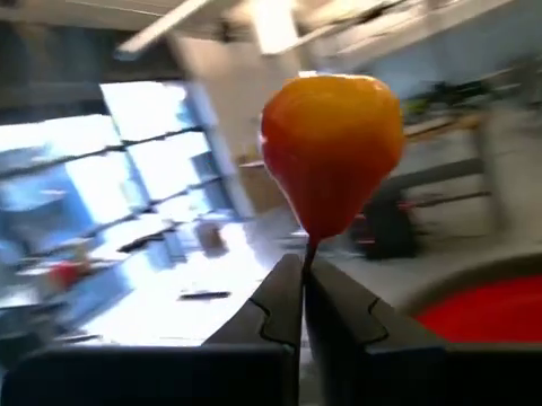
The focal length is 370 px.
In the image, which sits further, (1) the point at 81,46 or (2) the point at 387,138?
(1) the point at 81,46

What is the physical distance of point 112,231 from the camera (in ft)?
12.709

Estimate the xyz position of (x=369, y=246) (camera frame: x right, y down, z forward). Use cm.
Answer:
(79.3, 34.9, 294.1)

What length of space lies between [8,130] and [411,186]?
139.95 inches

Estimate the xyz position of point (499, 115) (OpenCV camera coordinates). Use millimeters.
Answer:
(2580, -989, 4097)

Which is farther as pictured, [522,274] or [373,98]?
[522,274]

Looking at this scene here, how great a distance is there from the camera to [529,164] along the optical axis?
3.624m

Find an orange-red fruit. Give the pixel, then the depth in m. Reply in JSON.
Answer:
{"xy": [332, 134], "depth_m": 0.083}

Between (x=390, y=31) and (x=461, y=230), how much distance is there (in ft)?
8.577

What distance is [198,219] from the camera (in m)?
4.673

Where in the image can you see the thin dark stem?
[309,249]

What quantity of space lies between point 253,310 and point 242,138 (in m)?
5.143

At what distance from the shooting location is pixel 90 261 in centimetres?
231.9

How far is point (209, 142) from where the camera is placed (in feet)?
16.152

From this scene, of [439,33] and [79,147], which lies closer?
[79,147]

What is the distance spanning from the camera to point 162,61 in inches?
181.40

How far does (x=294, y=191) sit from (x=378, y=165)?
0.071 ft

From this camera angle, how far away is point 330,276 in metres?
0.086

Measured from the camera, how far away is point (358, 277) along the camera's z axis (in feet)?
8.864
